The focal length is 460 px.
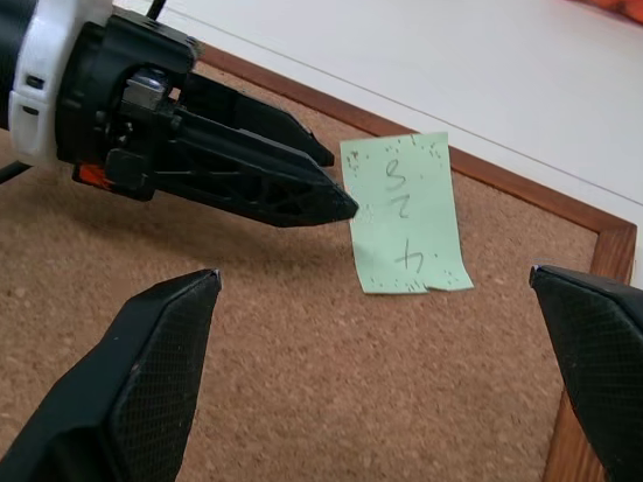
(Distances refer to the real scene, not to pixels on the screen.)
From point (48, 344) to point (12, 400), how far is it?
0.02 metres

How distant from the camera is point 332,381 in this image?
0.17 metres

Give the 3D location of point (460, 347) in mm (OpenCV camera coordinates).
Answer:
(57, 44, 188)

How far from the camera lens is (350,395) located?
0.563 feet

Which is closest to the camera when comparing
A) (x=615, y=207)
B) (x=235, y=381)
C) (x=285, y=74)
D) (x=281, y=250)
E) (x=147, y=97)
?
(x=147, y=97)

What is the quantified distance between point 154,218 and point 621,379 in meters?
0.19

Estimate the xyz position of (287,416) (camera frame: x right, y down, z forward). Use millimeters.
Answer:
(-12, 63, 163)

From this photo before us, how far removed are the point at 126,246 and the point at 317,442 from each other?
11.6cm

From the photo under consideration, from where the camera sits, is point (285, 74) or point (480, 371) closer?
point (480, 371)

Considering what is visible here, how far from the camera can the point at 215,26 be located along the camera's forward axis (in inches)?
14.17

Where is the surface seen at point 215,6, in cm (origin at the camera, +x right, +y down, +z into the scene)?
(-8.8, -19.6, 38.1)

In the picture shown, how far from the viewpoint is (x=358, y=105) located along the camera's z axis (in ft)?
1.01

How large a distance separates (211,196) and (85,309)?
6.8cm

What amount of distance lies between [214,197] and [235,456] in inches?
3.58

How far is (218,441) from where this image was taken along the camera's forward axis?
15.5cm

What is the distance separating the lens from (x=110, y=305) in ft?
0.60

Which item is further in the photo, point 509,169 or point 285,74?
point 285,74

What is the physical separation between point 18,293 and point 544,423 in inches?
8.15

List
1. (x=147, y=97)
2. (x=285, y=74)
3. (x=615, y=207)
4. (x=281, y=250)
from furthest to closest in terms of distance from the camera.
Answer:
(x=285, y=74) > (x=615, y=207) > (x=281, y=250) > (x=147, y=97)

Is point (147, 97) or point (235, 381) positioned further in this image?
point (235, 381)

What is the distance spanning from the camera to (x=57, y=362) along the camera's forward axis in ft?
0.54

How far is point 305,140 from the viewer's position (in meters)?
0.20

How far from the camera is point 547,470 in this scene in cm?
15.4
